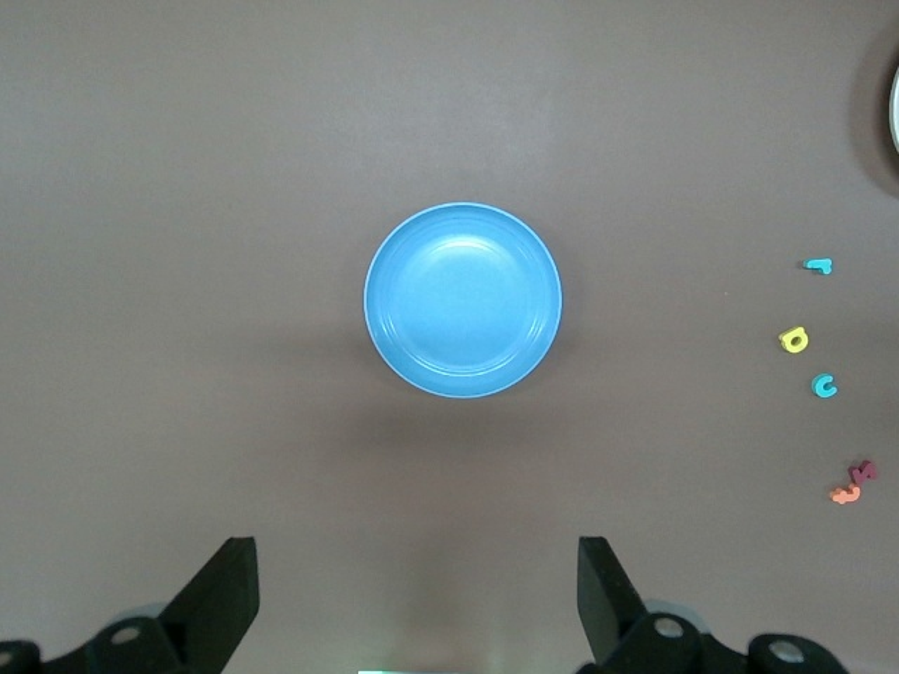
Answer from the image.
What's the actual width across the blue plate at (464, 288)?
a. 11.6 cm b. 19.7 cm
b.
